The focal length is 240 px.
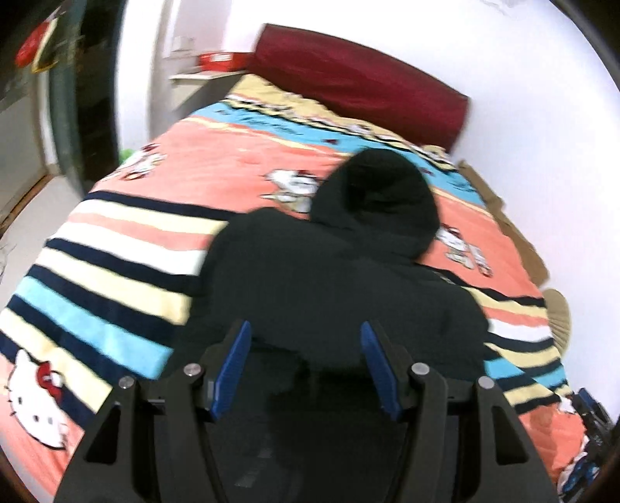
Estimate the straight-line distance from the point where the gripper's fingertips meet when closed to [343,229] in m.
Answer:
0.324

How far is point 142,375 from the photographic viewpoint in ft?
0.698

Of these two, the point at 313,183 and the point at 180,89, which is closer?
the point at 313,183

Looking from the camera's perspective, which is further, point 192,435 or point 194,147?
point 194,147

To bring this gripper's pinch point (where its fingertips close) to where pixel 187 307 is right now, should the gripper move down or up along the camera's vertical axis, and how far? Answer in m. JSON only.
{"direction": "down", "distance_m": 0.027}

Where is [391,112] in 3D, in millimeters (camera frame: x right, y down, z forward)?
(530, -936, 1222)

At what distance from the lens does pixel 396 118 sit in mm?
1248

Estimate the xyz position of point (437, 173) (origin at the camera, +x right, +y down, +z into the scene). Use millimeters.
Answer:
(701, -469, 1079)

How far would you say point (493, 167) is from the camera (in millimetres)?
965

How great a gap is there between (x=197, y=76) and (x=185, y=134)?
1.855ft

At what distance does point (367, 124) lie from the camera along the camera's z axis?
124.2 cm

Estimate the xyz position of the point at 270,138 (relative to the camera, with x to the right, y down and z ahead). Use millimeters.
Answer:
(-138, -457, 802)

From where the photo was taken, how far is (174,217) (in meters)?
0.401

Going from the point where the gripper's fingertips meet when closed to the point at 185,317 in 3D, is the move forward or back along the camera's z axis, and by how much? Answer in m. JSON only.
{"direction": "forward", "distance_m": 0.143}

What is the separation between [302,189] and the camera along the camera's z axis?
583mm

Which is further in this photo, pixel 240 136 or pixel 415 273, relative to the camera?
pixel 240 136

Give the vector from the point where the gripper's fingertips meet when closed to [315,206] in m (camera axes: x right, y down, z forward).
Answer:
(0.016, -0.138, 0.316)

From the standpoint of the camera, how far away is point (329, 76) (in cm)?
110.9

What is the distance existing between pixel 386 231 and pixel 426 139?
1.288m

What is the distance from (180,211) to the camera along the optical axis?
0.414 m

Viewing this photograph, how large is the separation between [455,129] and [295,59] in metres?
1.151

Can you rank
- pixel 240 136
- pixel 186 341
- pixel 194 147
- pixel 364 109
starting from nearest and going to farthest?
pixel 186 341, pixel 194 147, pixel 240 136, pixel 364 109

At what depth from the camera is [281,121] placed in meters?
0.964

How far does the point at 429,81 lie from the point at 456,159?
59.0cm

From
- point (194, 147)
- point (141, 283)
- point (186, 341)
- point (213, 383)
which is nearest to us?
point (213, 383)

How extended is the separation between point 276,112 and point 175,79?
2.033 ft

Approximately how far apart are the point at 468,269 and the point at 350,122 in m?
1.055
